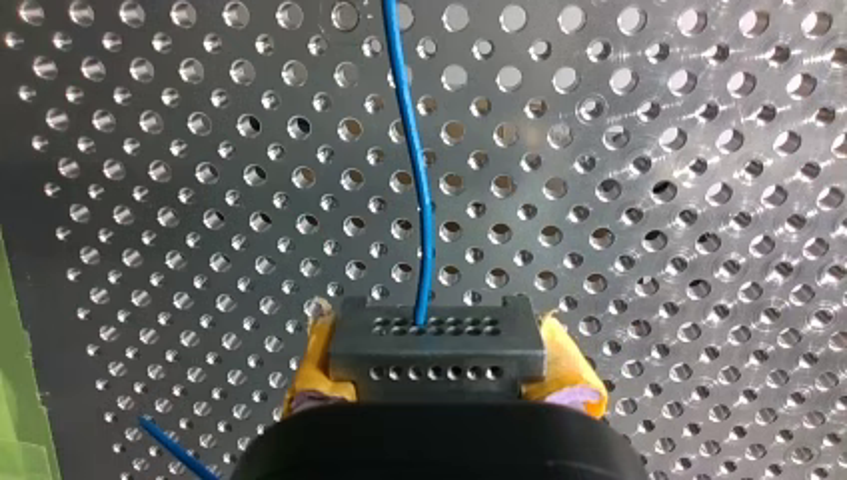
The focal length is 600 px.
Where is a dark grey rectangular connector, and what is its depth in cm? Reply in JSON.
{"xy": [462, 359], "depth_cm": 11.9}
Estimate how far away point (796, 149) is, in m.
0.218
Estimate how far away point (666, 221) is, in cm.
23.5
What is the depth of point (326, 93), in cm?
22.8
